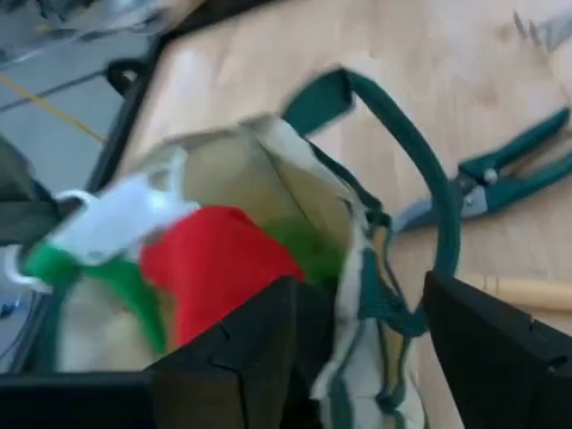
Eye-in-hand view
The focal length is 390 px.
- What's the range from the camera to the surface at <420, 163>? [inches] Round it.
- Looks like 8 in.
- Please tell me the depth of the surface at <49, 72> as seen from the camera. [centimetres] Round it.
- About 341 cm.
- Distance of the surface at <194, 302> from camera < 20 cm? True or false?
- true
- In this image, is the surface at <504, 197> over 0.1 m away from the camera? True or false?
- true
